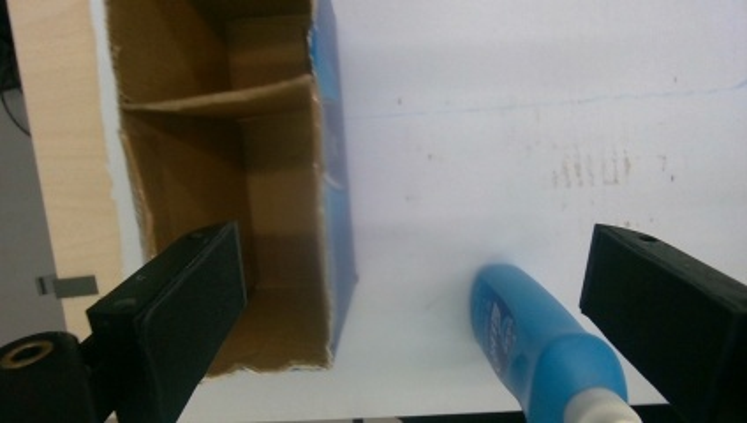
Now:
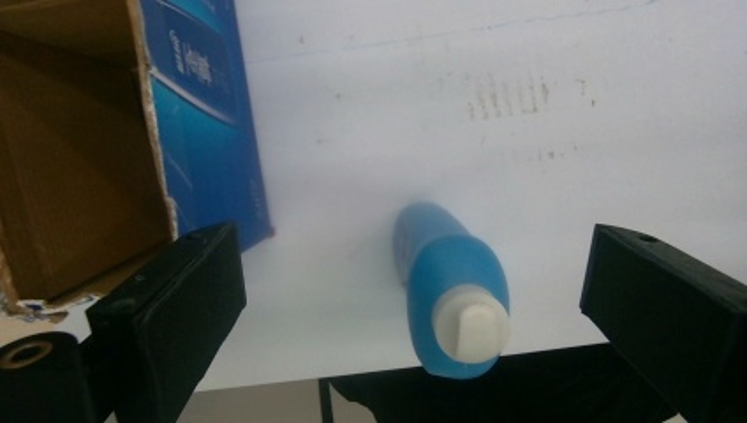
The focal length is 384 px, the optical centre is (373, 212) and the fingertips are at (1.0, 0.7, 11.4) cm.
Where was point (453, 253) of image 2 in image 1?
[579, 354]
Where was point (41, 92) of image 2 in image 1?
[189, 163]
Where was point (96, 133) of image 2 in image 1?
[218, 189]
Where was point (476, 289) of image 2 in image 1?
[611, 397]
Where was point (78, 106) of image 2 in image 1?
[208, 168]
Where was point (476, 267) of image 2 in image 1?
[602, 370]
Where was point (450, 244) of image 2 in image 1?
[573, 342]
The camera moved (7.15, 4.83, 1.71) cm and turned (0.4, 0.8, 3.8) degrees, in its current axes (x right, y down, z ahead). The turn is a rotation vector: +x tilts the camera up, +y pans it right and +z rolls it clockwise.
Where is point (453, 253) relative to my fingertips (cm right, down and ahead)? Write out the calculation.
In image 1: (579, 354)
Lens distortion: small
Without the rotation = (579, 354) rotated by (-0.4, -0.8, -3.8) degrees = (582, 342)
Parallax in x = 582 - 453 = 129 px
Pixels from centre = 582 - 373 = 209 px
Depth = (focal length * move right - pixels from centre * move ahead) / parallax = (384 * 7.15 - 209 * 1.71) / 129 = (2745.6 - 357.39) / 129 = 2388.21 / 129 = 18.5 cm
Right of the camera = (x - centre x) * depth / focal length = (453 - 373) * 18.5 / 384 = 3.9 cm
Down from the camera = (y - centre y) * depth / focal length = (253 - 212) * 18.5 / 384 = 2.0 cm
Offset = (right, down, depth) - fingertips = (3.9, 2.0, 18.5) - (1.0, 0.7, 11.4) = (2.9, 1.3, 7.1) cm
Would the fingertips close on that exact spot? no
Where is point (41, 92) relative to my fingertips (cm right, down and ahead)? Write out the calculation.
In image 1: (189, 163)
Lens distortion: small
Without the rotation = (189, 163) rotated by (-0.4, -0.8, -3.8) degrees = (180, 178)
Parallax in x = 180 - 41 = 139 px
Pixels from centre = 180 - 373 = -193 px
Depth = (focal length * move right - pixels from centre * move ahead) / parallax = (384 * 7.15 - (-193) * 1.71) / 139 = (2745.6 - (-330.03)) / 139 = 3075.63 / 139 = 22.1 cm
Right of the camera ~ -19.3 cm
Down from the camera ~ -7.0 cm
Offset = (right, down, depth) - fingertips = (-19.3, -7.0, 22.1) - (1.0, 0.7, 11.4) = (-20.3, -7.7, 10.7) cm
Would the fingertips close on that exact spot? no
